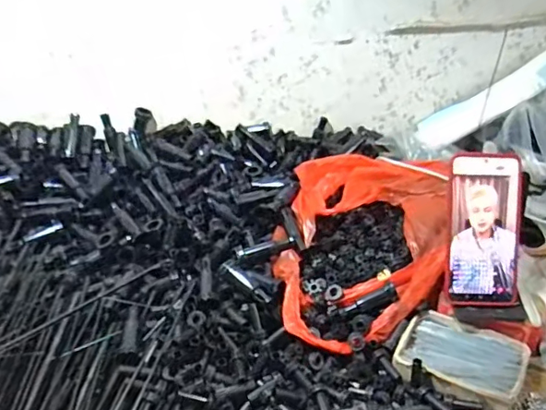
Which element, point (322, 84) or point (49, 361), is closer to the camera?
point (49, 361)

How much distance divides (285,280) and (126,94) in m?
0.418

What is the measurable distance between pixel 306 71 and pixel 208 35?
0.497ft

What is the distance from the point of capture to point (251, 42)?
32.31 inches

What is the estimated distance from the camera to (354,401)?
51.8 cm

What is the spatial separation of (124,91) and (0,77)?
0.159 metres

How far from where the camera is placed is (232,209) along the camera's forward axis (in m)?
0.684

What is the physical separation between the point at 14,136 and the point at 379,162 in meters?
0.508

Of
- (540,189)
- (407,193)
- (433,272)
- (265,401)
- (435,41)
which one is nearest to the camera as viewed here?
(265,401)

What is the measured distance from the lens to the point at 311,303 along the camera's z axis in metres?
0.586

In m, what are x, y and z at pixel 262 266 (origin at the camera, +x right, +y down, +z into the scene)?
(-0.009, 0.073, 0.622)

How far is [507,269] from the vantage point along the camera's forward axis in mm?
541

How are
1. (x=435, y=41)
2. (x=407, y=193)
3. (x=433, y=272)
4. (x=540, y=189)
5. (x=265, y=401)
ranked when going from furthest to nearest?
(x=435, y=41) > (x=540, y=189) > (x=407, y=193) > (x=433, y=272) > (x=265, y=401)

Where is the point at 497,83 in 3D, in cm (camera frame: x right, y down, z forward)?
(39.8, -21.4, 89.4)

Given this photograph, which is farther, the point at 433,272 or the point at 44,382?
the point at 433,272

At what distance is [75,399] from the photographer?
20.54 inches

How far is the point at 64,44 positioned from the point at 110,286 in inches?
14.20

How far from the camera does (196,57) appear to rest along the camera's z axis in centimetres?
82.3

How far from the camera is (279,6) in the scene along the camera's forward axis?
79.5 cm

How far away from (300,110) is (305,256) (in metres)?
0.322

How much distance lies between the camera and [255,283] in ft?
1.942

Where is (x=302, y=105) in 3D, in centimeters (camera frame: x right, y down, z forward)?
(5.2, -15.8, 86.8)

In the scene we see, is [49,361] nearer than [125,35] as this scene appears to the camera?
Yes
